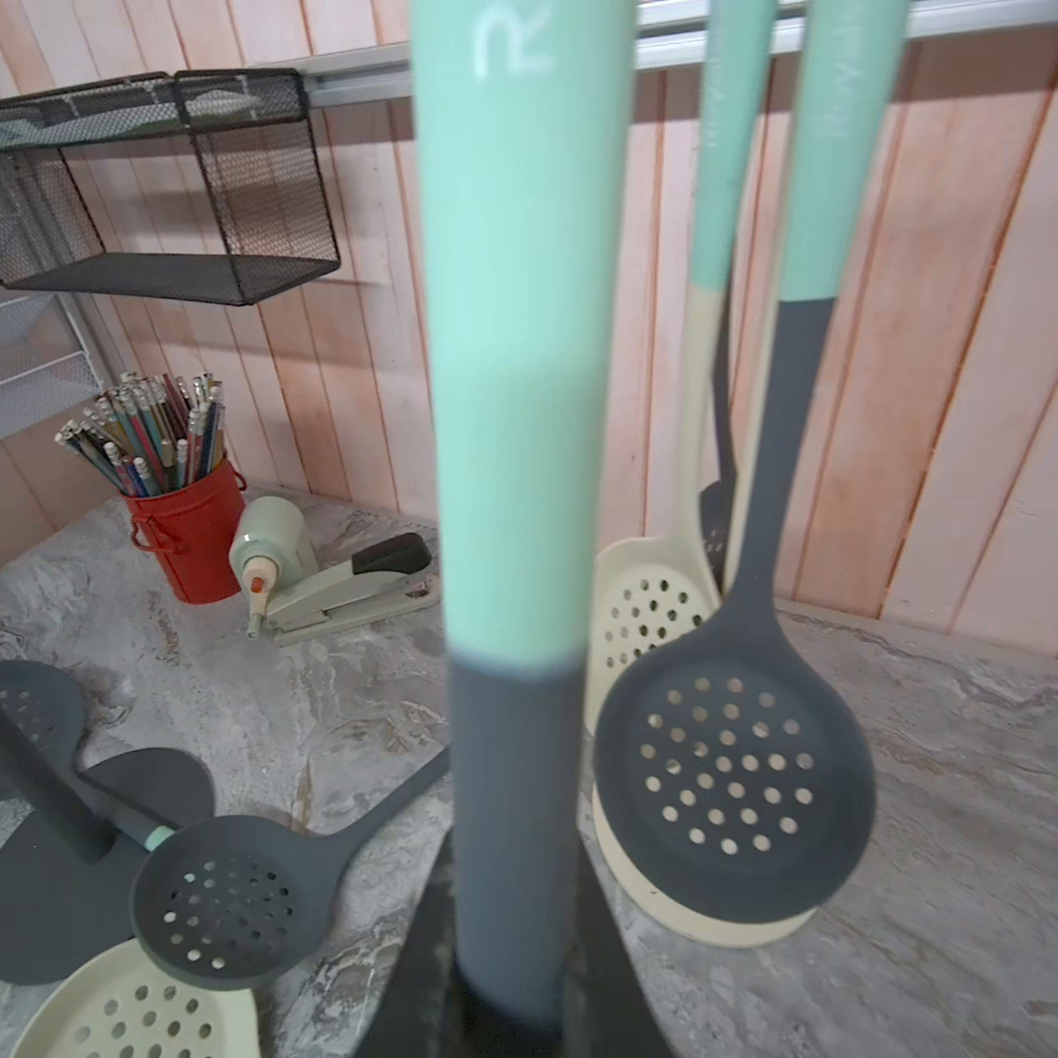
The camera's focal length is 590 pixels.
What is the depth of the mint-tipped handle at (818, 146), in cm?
14.0
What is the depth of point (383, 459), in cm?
67.0
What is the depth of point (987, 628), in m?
0.46
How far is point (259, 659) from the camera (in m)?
0.52
